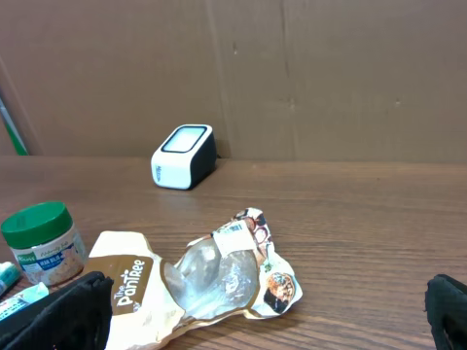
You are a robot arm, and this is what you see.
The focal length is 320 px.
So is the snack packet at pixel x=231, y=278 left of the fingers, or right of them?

Left.

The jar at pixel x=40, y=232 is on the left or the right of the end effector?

Left.

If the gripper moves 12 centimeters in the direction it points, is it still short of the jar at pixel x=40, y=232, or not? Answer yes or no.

Yes.

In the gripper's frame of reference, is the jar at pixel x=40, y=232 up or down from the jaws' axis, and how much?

Down 135 millimeters.

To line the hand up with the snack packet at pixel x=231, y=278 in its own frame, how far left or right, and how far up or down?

Left 45 millimeters / down 149 millimeters.

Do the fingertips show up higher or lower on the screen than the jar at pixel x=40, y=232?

Lower.

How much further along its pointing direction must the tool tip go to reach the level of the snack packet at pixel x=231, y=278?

165 millimeters.

